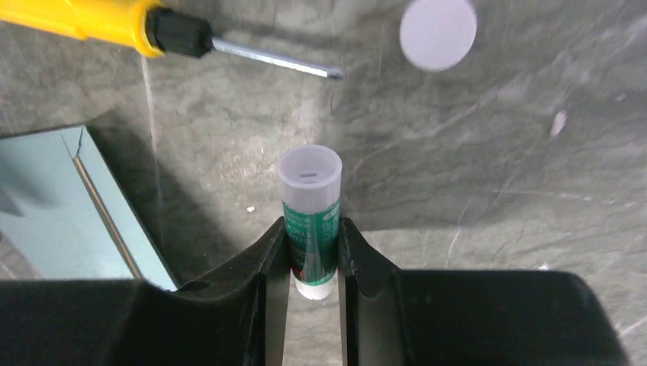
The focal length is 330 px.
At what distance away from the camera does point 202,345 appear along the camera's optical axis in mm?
52

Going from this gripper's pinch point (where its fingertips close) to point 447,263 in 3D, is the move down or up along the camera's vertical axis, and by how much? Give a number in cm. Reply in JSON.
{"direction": "down", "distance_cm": 1.9}

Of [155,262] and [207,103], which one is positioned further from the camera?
[155,262]

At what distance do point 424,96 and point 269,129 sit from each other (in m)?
0.062

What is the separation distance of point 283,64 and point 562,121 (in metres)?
0.098

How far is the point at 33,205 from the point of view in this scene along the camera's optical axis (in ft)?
0.624

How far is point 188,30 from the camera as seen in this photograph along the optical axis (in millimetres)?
108

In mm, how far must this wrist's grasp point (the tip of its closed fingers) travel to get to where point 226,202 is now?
47

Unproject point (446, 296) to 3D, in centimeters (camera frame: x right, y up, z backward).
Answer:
(1.2, -1.1, -3.3)

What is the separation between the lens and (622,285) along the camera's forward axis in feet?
0.462

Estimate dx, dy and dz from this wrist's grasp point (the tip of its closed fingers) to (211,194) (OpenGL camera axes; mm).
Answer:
(-51, 12, -11)

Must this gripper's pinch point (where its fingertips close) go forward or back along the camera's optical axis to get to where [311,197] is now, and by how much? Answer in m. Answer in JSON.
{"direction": "back", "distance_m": 0.048}

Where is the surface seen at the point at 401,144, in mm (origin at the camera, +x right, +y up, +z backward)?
(28, 14, -128)

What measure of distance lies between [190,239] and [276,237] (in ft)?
0.290

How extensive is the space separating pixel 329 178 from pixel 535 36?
77mm

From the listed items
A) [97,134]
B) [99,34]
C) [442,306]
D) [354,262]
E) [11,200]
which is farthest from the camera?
[11,200]

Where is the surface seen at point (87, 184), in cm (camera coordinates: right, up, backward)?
(-12.7, -0.1, -17.2)

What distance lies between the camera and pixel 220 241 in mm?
176

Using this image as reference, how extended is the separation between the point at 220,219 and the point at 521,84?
14.2cm

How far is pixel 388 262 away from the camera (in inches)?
3.55

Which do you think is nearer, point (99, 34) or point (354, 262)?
point (354, 262)

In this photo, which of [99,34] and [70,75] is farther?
[70,75]

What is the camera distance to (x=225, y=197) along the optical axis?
0.159 meters

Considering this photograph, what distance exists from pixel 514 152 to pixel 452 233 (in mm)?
43

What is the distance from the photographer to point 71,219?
190 millimetres

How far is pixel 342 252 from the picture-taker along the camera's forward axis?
113mm

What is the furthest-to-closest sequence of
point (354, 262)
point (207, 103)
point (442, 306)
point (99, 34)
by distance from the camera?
point (207, 103) → point (99, 34) → point (354, 262) → point (442, 306)
